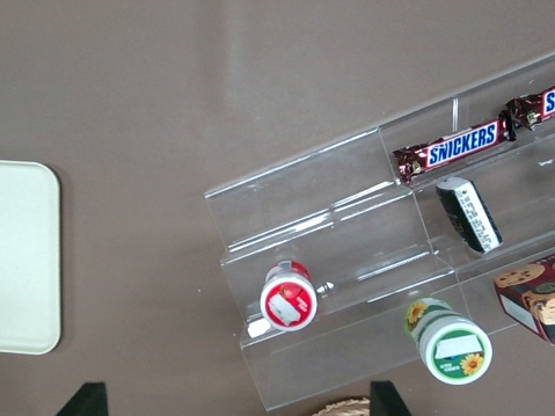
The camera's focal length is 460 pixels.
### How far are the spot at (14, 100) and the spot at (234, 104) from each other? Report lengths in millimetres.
279

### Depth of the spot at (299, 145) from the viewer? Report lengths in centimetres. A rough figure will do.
57

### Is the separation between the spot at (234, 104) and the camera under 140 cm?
Yes.

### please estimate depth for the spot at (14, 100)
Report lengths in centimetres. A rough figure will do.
58

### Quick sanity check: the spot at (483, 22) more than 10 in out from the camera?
Yes.

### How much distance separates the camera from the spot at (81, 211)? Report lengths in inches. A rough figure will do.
23

